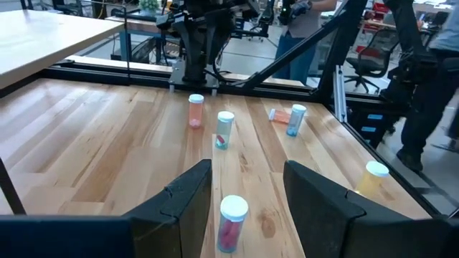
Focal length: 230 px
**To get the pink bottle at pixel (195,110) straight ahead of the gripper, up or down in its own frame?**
down

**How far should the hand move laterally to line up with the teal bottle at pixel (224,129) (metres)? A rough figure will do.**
left: 0.02 metres

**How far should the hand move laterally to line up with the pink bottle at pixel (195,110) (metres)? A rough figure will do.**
left: 0.08 metres

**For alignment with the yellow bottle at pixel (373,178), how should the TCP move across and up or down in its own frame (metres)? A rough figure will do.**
right: 0.18 metres, down: 0.11 metres

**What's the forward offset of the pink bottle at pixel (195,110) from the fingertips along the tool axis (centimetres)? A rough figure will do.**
about 32 centimetres

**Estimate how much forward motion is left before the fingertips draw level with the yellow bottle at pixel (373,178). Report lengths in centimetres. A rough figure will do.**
about 18 centimetres

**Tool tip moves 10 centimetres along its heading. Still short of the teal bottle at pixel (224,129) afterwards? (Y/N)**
Y

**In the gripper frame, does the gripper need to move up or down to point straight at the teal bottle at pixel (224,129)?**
down

